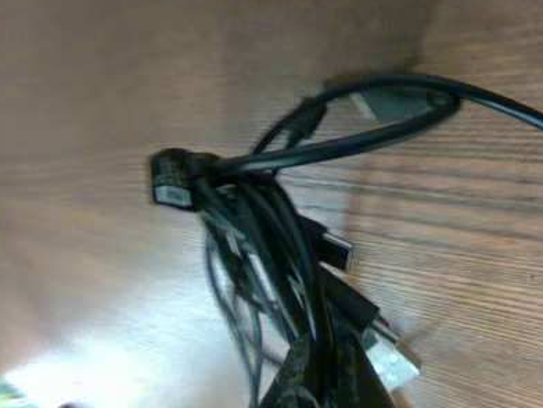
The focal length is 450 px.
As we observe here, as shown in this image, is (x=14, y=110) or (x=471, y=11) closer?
(x=471, y=11)

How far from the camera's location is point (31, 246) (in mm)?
505

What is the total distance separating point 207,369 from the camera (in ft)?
1.125

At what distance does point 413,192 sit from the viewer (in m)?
0.169

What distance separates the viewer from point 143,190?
0.308 meters

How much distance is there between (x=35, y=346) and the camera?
649 mm

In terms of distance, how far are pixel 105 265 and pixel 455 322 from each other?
303 millimetres

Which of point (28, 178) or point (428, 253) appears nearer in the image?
point (428, 253)

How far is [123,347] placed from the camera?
43.8 centimetres

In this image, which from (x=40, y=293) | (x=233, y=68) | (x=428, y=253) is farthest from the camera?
(x=40, y=293)

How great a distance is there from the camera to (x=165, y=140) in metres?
0.270

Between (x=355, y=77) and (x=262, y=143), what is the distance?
0.055m

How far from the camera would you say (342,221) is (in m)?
0.199

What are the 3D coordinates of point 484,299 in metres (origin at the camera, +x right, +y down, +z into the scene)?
(0.082, 0.037, 0.164)

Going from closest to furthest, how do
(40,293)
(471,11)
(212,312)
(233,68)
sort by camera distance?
(471,11) → (233,68) → (212,312) → (40,293)

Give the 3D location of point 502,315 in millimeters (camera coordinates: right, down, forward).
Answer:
(88, 43, 162)

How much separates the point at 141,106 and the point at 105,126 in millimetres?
50

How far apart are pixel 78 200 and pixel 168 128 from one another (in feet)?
0.515

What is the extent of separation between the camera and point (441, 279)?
0.573ft

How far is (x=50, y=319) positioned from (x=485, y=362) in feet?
1.691

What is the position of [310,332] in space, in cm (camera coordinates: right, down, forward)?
(0.8, 2.5, 9.0)

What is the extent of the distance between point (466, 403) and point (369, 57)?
0.499 feet

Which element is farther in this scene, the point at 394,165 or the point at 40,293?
the point at 40,293
